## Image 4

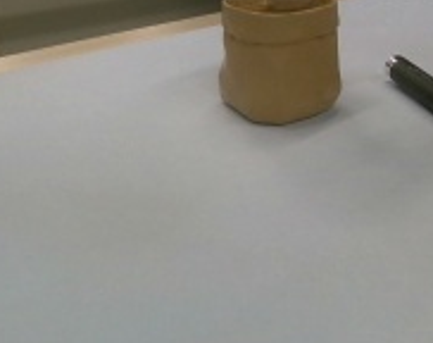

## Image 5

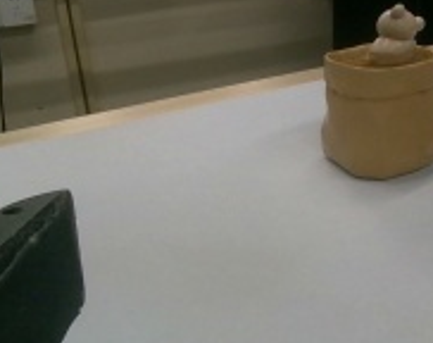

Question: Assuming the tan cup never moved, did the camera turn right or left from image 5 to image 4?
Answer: right

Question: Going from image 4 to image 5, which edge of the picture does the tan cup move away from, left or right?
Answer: left

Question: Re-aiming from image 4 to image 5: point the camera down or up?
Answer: up

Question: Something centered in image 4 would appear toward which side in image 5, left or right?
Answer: right

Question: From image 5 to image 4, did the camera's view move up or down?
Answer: down

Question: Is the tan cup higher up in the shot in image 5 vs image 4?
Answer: no

